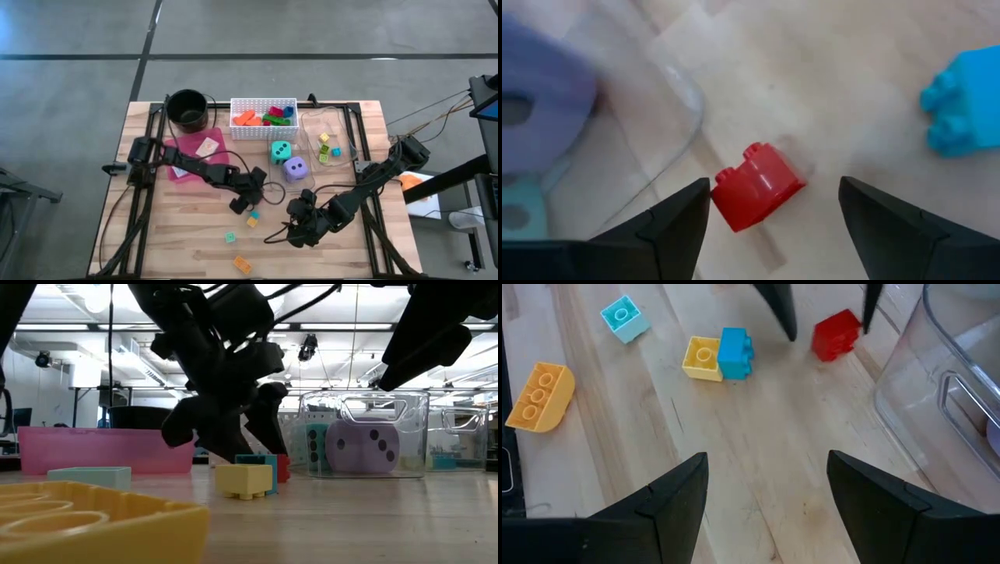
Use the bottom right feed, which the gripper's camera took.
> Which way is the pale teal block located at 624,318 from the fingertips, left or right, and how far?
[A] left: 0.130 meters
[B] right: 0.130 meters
[A]
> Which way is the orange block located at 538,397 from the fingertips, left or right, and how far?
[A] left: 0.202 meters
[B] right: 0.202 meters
[A]
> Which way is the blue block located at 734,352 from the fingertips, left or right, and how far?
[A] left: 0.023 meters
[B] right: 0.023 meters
[A]
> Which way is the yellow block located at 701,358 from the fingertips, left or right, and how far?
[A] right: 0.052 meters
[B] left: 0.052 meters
[B]
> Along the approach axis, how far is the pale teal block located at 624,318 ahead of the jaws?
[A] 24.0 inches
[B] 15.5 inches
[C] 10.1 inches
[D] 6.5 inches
[D]
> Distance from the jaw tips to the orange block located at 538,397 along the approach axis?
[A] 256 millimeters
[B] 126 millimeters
[B]
